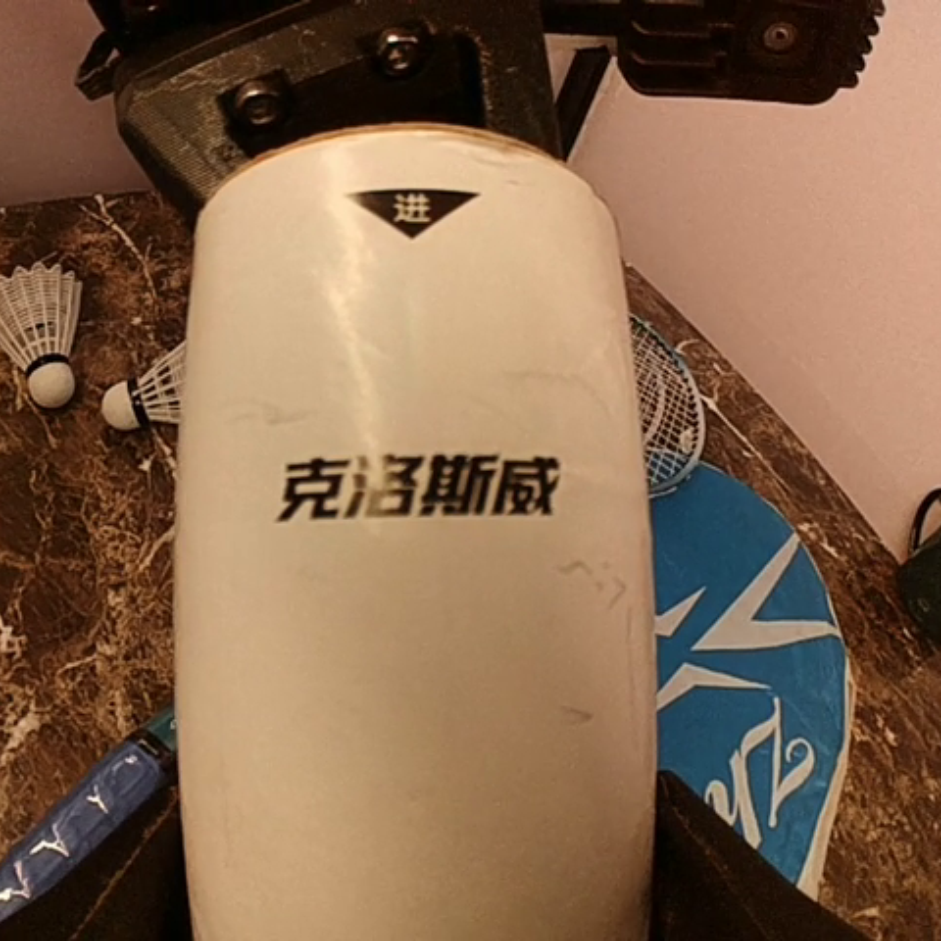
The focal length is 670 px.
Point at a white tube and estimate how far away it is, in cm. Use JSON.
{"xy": [418, 671], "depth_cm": 5.8}
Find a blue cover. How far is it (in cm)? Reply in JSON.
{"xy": [753, 706], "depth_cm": 31.9}
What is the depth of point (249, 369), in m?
0.07
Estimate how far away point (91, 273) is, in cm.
42.4
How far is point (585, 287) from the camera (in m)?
0.07
